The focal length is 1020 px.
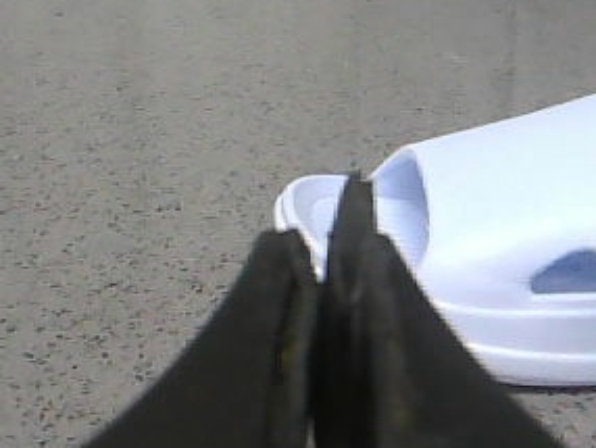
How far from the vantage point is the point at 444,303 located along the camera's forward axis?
297mm

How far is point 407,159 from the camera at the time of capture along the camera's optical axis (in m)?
0.350

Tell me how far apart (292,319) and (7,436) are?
0.197 m

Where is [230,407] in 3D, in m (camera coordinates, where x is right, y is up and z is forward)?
(-0.005, -0.014, 0.082)

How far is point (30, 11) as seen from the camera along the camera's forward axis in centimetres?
67.5

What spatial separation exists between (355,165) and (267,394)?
0.360 m

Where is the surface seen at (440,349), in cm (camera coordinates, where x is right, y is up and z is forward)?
(1.3, -1.1, 9.5)

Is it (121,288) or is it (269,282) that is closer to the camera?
(269,282)

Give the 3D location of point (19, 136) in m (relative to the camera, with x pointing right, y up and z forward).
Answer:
(-0.126, 0.040, 0.470)

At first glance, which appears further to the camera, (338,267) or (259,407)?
(338,267)

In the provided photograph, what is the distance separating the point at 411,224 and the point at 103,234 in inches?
4.54

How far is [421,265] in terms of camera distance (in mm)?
307

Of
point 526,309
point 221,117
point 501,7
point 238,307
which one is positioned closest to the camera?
point 238,307

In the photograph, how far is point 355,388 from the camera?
9.9 centimetres

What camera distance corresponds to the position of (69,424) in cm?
28.4

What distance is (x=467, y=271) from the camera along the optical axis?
0.299 m

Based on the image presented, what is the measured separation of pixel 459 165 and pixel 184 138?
0.569 feet

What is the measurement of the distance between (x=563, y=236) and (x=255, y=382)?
22.4 centimetres

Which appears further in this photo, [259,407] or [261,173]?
[261,173]

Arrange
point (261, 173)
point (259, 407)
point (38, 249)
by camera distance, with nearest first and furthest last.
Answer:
point (259, 407) → point (38, 249) → point (261, 173)

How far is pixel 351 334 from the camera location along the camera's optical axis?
10.7 centimetres

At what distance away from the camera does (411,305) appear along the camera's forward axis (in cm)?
10.4

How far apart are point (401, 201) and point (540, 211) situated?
6.5 centimetres
